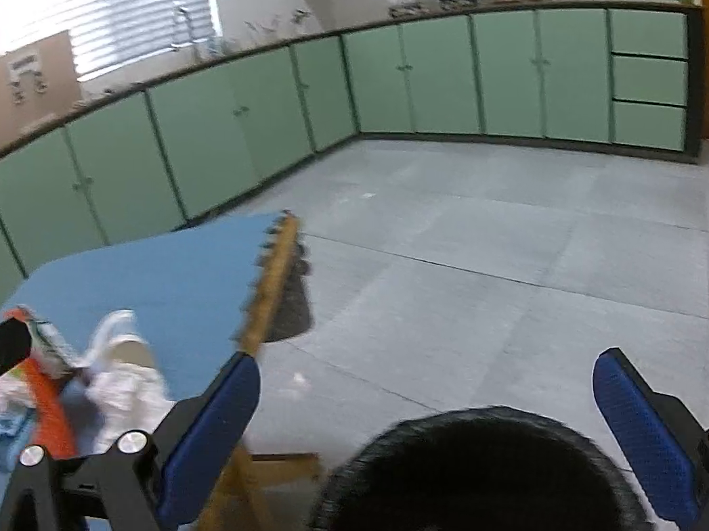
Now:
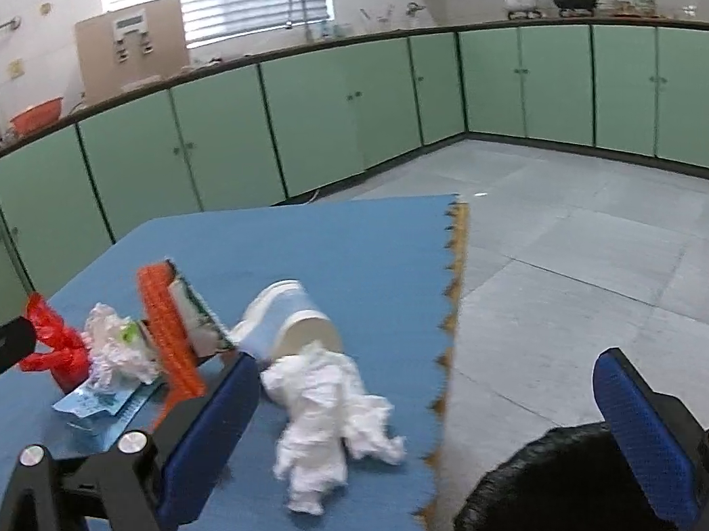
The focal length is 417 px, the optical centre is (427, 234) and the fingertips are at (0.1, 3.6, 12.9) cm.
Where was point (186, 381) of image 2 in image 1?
[48, 404]
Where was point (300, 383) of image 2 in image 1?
[105, 393]
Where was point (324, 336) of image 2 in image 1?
[135, 354]
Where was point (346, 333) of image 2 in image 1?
[173, 349]
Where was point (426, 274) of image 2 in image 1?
[234, 293]
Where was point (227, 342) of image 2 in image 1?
[70, 366]
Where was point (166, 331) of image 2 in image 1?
[25, 363]
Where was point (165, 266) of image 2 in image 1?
[19, 311]
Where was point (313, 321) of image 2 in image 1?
[128, 343]
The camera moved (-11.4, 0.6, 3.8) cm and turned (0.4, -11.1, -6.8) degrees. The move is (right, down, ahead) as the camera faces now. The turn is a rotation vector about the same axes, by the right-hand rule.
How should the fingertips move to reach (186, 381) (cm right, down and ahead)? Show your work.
In image 1: (48, 404)
Lens distortion: too large to triangulate
Depth by eye: about 19.6 cm
Right of the camera: about -13.6 cm
Down from the camera: about 8.3 cm
From the fingertips = (right, down, depth) - fingertips = (-13.6, 8.3, 19.6) - (0.1, 3.6, 12.9) = (-13.7, 4.7, 6.7) cm
Between the fingers? no
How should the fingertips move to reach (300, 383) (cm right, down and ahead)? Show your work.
In image 1: (105, 393)
Lens distortion: too large to triangulate
Depth by eye: about 19.7 cm
Right of the camera: about -6.5 cm
Down from the camera: about 7.7 cm
From the fingertips = (right, down, depth) - fingertips = (-6.5, 7.7, 19.7) - (0.1, 3.6, 12.9) = (-6.6, 4.1, 6.8) cm
Between the fingers? no
